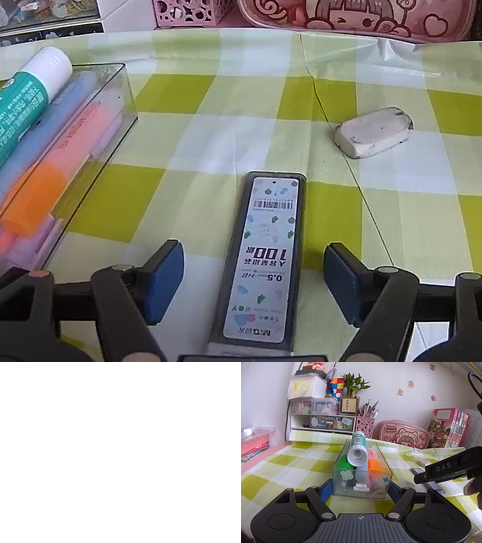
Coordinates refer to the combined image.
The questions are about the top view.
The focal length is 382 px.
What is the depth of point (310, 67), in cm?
28.8
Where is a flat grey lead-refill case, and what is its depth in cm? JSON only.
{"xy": [265, 241], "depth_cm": 16.6}
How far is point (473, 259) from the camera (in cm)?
15.3
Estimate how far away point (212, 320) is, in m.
0.145
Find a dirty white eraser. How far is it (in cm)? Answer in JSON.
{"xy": [372, 125], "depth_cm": 21.7}
